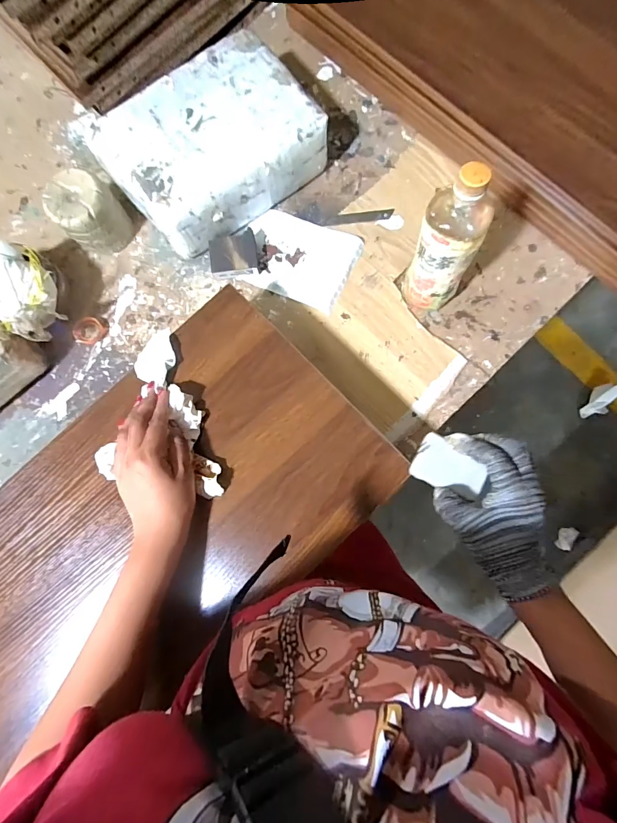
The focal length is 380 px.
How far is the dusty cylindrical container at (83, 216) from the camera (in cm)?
56.1
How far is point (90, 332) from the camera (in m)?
0.57
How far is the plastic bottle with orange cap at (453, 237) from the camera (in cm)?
45.2
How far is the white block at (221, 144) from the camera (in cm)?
55.6
